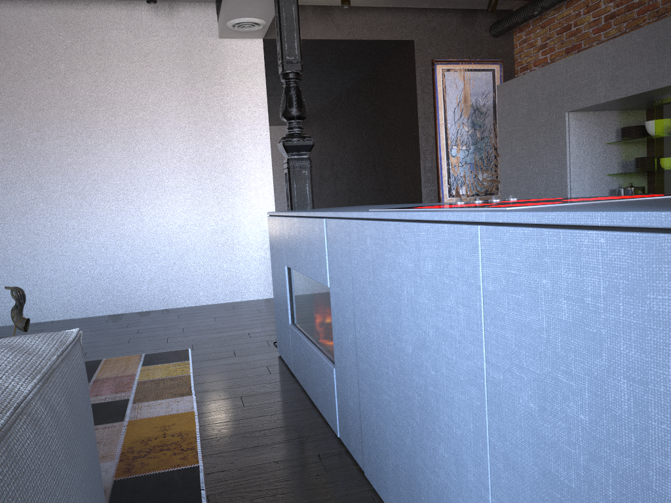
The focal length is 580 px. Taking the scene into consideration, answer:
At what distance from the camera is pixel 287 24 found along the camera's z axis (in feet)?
11.5

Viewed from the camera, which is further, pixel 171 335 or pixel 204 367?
pixel 171 335

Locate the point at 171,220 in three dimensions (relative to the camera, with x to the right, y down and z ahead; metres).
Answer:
(-1.49, -0.32, 5.27)

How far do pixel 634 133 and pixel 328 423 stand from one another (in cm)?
330

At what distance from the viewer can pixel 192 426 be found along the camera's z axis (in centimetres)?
234

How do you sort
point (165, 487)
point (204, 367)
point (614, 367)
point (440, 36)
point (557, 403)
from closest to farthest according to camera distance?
point (614, 367), point (557, 403), point (165, 487), point (204, 367), point (440, 36)

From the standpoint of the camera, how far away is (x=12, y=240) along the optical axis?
4945 millimetres

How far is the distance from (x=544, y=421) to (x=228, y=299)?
4788 millimetres

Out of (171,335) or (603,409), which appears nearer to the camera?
(603,409)

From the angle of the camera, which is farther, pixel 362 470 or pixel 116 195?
pixel 116 195

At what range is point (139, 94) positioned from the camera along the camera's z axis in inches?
202

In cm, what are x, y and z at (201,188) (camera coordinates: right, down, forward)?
(-123, -61, 532)

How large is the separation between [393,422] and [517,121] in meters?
3.93

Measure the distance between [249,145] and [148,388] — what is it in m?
3.02

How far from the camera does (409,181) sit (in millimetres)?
6166

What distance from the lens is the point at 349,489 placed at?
1769mm

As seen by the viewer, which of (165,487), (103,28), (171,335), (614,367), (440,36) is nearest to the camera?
(614,367)

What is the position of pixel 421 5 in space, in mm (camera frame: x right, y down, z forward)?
(842, -2441, 5678)

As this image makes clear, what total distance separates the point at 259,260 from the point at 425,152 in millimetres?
1994

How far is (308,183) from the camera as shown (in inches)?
142

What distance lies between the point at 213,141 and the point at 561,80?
9.76 feet

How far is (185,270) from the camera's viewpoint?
5334 mm

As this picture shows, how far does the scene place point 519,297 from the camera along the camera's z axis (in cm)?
89
